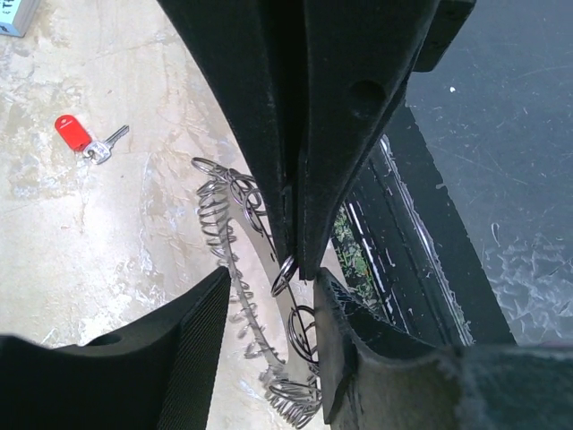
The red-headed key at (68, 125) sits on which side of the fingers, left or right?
left

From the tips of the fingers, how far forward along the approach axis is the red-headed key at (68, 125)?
0.241 m

